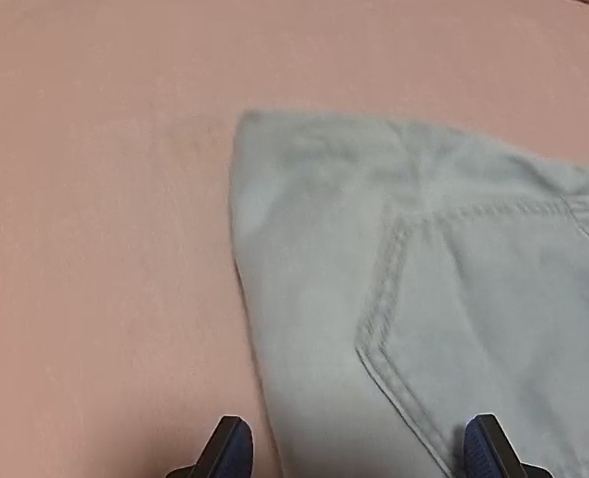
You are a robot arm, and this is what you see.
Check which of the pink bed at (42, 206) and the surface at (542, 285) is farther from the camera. The pink bed at (42, 206)
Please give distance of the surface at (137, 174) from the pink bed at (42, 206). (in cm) About 4.2 centimeters
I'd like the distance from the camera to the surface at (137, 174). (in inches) About 7.5 inches
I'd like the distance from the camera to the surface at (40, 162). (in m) About 0.194 meters
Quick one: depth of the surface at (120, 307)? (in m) About 0.151 meters
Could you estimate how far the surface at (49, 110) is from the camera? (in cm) About 22.0 centimeters
